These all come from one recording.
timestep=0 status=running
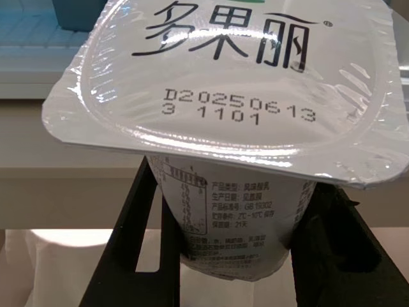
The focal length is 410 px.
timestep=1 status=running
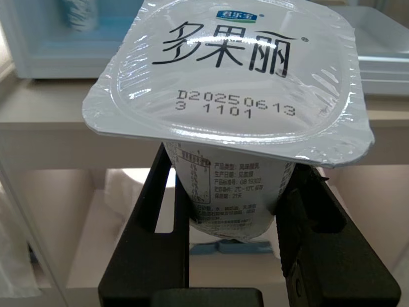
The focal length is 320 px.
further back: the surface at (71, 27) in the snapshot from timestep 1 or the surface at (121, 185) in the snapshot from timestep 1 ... the surface at (121, 185) in the snapshot from timestep 1
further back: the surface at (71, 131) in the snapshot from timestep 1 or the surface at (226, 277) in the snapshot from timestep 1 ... the surface at (226, 277) in the snapshot from timestep 1
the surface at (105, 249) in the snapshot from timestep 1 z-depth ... 89.1 centimetres
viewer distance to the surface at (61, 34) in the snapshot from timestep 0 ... 59.1 centimetres
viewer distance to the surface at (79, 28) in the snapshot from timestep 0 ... 59.4 centimetres
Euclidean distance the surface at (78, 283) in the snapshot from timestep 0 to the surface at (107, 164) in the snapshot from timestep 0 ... 35.6 centimetres
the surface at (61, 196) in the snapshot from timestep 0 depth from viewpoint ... 46.1 centimetres
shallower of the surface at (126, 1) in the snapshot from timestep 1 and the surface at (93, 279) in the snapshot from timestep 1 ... the surface at (126, 1) in the snapshot from timestep 1
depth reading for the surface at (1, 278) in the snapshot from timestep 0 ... 89.6 centimetres
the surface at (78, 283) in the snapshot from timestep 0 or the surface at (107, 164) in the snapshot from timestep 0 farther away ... the surface at (78, 283) in the snapshot from timestep 0
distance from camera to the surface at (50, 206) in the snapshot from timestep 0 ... 46.9 centimetres
